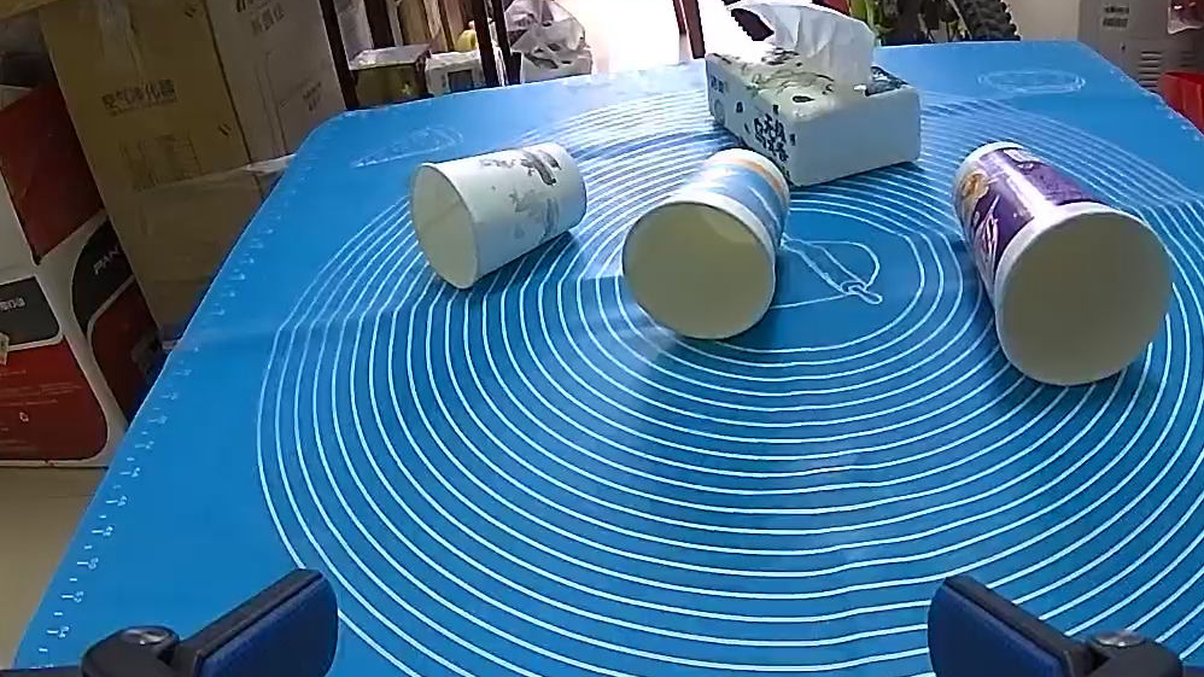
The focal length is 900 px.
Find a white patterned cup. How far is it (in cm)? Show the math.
Pixel: (500, 212)
Opposite edges: (414, 231), (585, 201)
Apparent span = √((585 - 414)² + (231 - 201)²) = 174 px
Physical span ≈ 9.4 cm
Distance from the camera = focal length × physical span / apparent span = 900 × 9.4 / 174 = 48.6 cm
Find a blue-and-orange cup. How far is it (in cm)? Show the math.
Pixel: (707, 257)
Opposite edges: (628, 231), (780, 253)
Apparent span = √((780 - 628)² + (253 - 231)²) = 154 px
Physical span ≈ 6.6 cm
Distance from the camera = focal length × physical span / apparent span = 900 × 6.6 / 154 = 38.6 cm
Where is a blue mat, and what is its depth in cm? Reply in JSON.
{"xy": [759, 544], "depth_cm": 31.0}
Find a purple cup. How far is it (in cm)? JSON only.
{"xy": [1061, 279], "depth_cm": 32.6}
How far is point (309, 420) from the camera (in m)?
0.40
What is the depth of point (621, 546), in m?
0.32
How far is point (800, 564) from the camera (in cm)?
30.0
